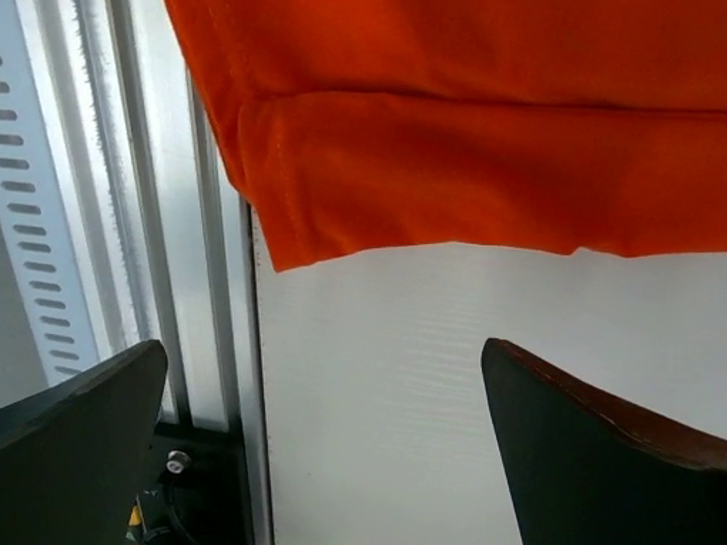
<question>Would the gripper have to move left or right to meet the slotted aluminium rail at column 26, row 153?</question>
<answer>Left.</answer>
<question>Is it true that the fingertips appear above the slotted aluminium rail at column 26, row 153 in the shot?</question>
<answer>No.</answer>
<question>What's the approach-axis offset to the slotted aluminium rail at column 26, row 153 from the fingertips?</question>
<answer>12.1 cm.</answer>
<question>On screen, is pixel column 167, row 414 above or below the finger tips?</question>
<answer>Below.</answer>
